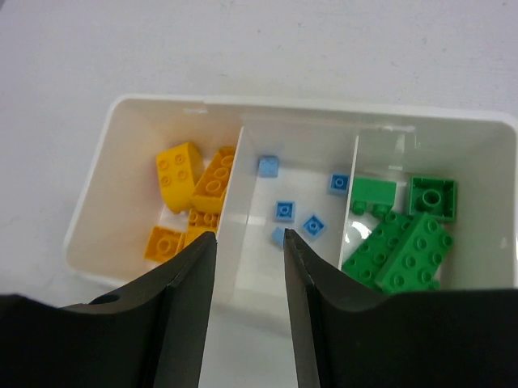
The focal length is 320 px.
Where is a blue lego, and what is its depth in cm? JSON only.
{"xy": [269, 163], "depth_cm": 29.1}
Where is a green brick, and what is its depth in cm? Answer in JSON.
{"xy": [409, 270], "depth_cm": 21.7}
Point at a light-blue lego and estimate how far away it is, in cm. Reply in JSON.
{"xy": [313, 226], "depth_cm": 27.1}
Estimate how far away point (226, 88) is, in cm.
34.2
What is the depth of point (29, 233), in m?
0.348
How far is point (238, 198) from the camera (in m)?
0.257
